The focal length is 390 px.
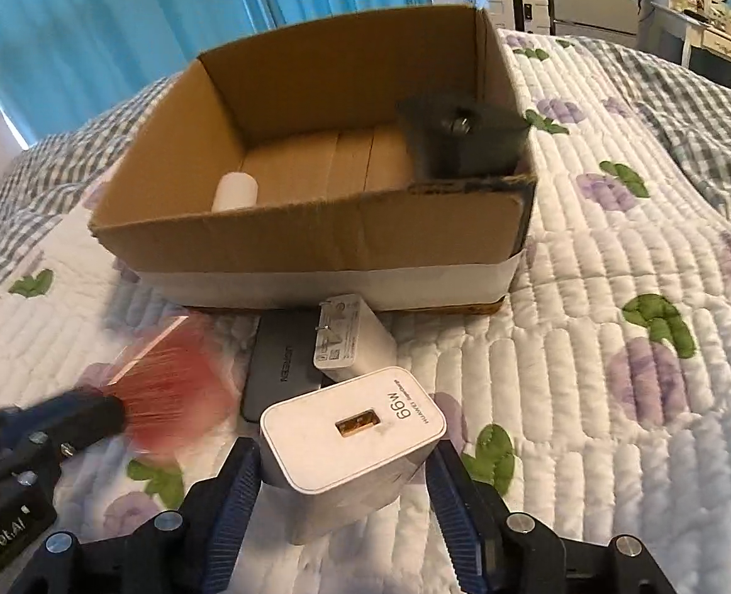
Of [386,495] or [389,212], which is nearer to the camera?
[386,495]

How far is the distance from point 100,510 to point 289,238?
18.6 centimetres

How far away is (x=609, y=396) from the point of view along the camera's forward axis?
0.156 metres

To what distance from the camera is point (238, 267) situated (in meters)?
0.182

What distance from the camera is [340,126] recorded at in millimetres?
319

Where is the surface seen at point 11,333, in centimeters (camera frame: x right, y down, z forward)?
(-25.3, 1.6, 19.2)

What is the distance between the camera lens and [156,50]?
3.577ft

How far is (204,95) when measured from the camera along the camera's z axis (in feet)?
0.873

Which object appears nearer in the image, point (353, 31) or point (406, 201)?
point (406, 201)

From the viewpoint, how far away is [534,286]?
0.207 m

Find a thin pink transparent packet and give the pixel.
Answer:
(175,389)

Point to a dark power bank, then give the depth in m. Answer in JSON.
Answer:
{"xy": [276, 370], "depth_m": 0.193}

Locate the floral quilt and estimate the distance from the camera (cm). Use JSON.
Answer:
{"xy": [660, 396], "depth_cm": 14.2}

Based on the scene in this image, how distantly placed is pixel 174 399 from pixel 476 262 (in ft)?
0.509

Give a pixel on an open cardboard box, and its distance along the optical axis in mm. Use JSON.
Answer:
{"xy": [320, 226], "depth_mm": 151}

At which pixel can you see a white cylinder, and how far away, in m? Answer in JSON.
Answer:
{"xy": [235, 191], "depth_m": 0.267}

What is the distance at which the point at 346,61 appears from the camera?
0.261 meters

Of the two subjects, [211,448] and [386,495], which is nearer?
[386,495]

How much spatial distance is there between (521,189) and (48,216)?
0.392m

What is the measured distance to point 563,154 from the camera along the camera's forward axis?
10.27 inches

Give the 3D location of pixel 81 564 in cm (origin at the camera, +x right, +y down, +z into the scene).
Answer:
(-5.6, 5.1, 4.7)

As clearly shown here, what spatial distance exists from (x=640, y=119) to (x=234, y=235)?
0.376 m
